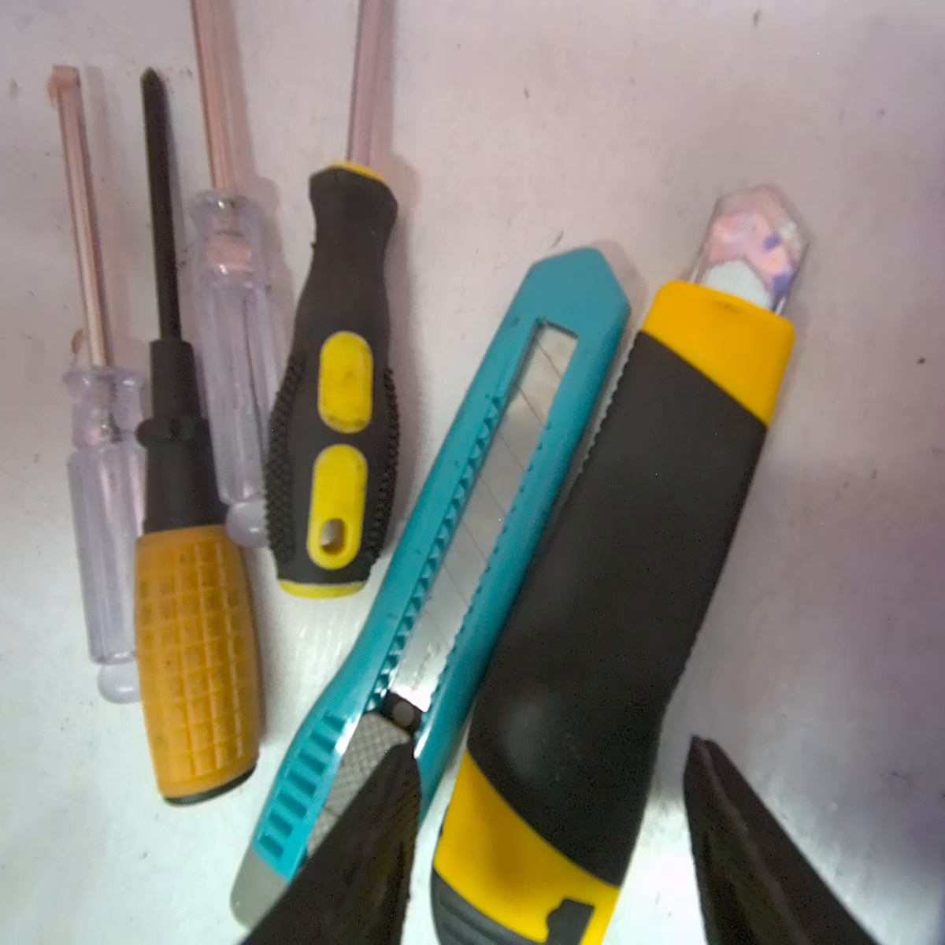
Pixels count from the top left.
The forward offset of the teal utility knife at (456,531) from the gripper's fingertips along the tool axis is 42 millimetres.
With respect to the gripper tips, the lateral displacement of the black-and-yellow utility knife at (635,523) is 19 millimetres right.
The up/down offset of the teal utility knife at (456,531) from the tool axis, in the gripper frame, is 21 millimetres up.
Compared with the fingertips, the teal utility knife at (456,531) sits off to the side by 19 millimetres left.
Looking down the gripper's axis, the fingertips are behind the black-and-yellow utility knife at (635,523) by 26 millimetres.
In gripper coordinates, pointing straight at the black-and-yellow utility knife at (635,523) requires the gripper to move up.
